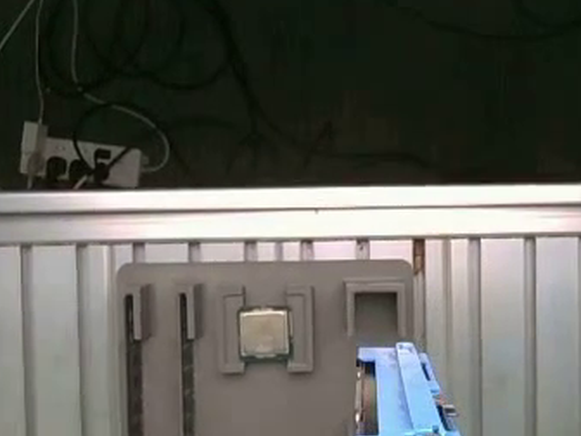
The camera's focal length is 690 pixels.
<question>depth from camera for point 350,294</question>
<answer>~45.8 cm</answer>
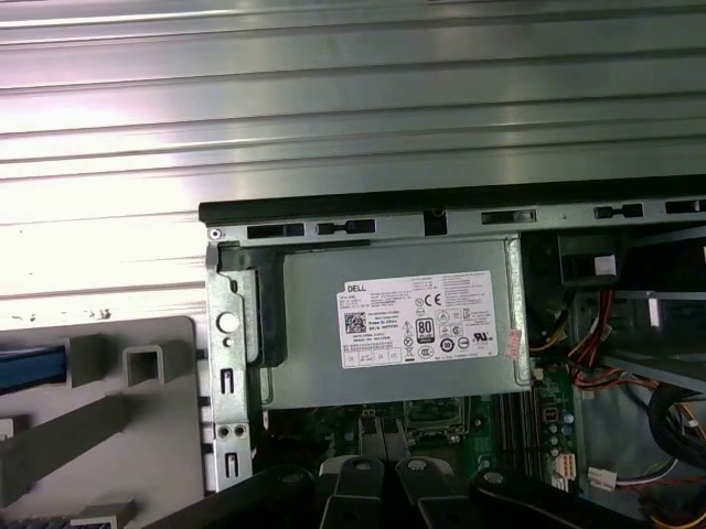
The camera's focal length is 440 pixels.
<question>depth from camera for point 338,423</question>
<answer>~35.0 cm</answer>
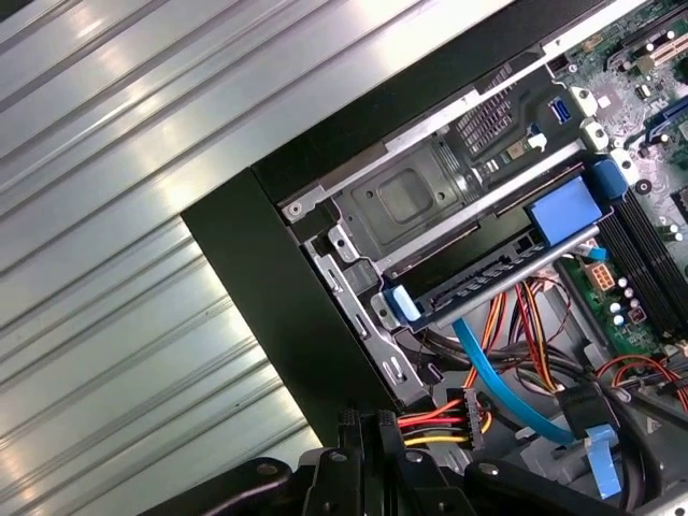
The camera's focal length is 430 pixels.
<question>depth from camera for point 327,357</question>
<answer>~17.6 cm</answer>
